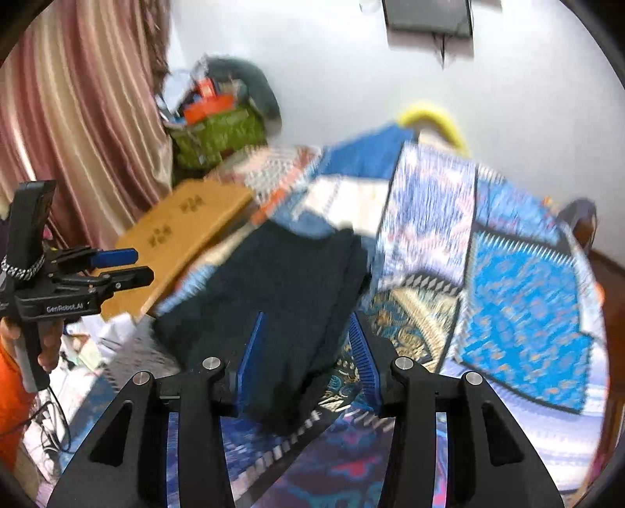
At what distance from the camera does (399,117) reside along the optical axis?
1.03 metres

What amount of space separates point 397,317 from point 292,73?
142.9 centimetres

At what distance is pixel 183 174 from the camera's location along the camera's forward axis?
4.840 ft

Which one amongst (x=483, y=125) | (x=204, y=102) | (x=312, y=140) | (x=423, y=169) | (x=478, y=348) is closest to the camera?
(x=478, y=348)

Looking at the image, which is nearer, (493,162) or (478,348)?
(478,348)

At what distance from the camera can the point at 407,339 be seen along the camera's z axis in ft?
0.71

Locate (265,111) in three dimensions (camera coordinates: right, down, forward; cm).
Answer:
(-24.8, -91.1, 128.5)

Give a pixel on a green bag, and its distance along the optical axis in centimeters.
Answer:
(219, 137), 116.5 centimeters

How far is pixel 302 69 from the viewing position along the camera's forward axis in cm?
105.2

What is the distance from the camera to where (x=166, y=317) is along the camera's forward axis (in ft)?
0.94

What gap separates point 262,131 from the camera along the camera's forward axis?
4.721 ft

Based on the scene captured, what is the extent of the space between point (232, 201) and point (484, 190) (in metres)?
0.61

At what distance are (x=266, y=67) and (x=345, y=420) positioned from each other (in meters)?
1.63

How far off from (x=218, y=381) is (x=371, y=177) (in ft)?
1.50

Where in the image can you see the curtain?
[77,117]

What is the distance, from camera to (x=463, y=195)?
1.246 feet

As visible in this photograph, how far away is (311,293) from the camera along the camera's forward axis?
24.9cm

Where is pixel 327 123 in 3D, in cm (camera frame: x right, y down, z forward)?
(13.3, -79.6, 125.9)

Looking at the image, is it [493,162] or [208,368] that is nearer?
[208,368]
